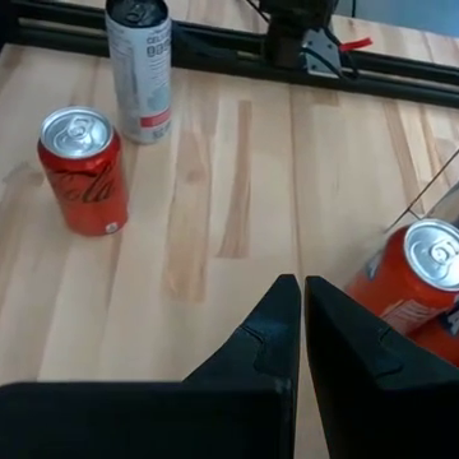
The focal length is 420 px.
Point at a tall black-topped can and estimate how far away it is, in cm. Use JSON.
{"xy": [138, 19], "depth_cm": 36.2}
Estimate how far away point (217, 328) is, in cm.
39.3
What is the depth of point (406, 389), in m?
0.054
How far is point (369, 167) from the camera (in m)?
0.537
